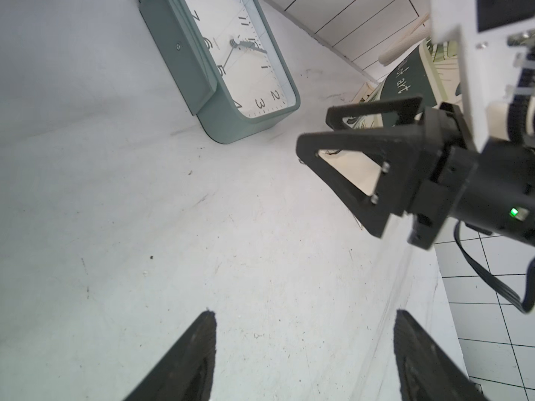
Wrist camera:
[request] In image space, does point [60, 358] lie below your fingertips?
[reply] yes
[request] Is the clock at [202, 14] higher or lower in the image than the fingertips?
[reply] higher
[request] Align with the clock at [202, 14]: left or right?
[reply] left
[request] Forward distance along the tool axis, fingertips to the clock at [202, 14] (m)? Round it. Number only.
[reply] 0.18
